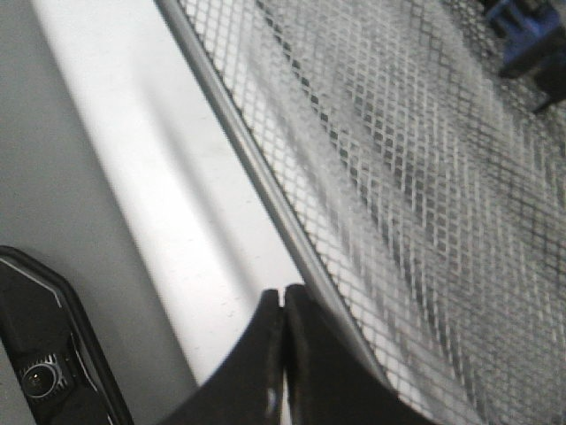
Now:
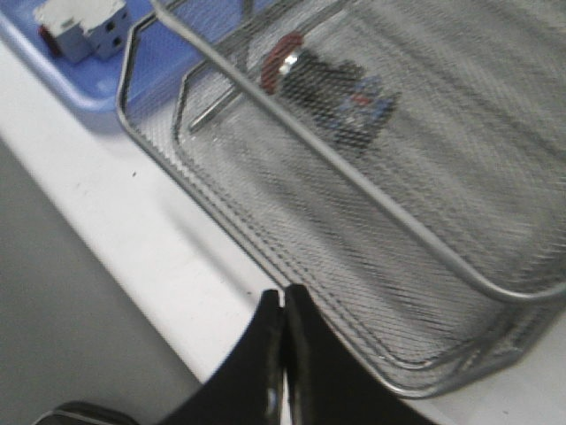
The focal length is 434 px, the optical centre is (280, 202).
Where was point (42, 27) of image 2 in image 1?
out of view
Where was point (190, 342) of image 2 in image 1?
[173, 275]
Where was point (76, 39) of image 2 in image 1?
out of view
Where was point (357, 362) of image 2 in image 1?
on the gripper
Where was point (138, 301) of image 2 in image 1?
[110, 191]
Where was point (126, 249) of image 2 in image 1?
[111, 107]
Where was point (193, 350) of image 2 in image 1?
[174, 287]
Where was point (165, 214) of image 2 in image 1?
[184, 77]
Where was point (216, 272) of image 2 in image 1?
[236, 186]
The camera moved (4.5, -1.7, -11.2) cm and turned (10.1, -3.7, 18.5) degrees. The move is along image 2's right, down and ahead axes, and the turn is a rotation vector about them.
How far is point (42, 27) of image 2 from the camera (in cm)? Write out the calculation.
In image 1: out of view, so can't triangulate
Depth by eye ≈ 39.6 cm
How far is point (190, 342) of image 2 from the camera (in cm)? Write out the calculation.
In image 1: (173, 275)
Lens distortion: small
Corrected for the turn = (173, 275) rotated by (-10.1, 3.7, -18.5) degrees = (239, 382)
Disparity in x = 239 - 190 = 49 px
Pixels from centre = 239 - 280 = -41 px
Depth = (focal length · move right - pixels from centre · move ahead) / disparity = (434 · 4.5 - (-41) · (-11.2)) / 49 = (1953 - 459.2) / 49 = 1493.8 / 49 = 30.5 cm
